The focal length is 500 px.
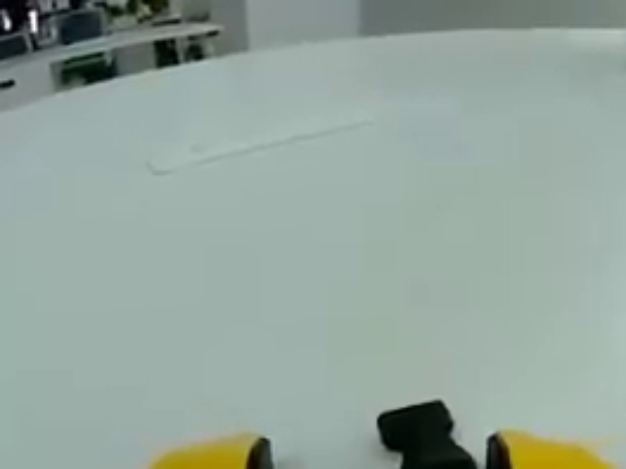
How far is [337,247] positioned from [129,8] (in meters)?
5.01

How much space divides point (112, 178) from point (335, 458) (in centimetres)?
29.0

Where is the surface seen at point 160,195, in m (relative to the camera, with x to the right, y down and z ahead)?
(-0.099, -0.024, 0.314)

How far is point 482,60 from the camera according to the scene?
0.69 m

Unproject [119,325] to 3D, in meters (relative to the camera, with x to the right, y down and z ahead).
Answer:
(-0.080, 0.038, 0.195)

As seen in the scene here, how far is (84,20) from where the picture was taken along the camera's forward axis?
11.927 feet

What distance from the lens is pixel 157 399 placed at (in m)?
0.16

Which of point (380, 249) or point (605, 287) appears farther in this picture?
point (380, 249)

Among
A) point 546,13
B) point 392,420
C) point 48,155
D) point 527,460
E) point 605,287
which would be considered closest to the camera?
point 527,460

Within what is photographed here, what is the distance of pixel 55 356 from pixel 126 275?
60 millimetres

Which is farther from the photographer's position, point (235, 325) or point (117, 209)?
point (117, 209)

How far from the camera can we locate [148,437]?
14.3 cm

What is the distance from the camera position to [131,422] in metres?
0.15

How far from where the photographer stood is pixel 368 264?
223 mm

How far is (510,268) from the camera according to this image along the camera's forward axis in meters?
0.21

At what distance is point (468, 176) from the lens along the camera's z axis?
301 mm

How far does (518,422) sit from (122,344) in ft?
0.47

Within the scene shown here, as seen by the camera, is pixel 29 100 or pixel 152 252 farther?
pixel 29 100

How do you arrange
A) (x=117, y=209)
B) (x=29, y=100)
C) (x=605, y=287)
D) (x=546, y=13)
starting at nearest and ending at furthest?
1. (x=605, y=287)
2. (x=117, y=209)
3. (x=29, y=100)
4. (x=546, y=13)

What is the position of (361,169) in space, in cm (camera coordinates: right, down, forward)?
(3.1, -4.2, 32.4)

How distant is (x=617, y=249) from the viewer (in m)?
0.21

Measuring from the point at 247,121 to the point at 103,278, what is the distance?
10.30 inches

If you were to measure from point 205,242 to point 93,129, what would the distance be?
32.9cm
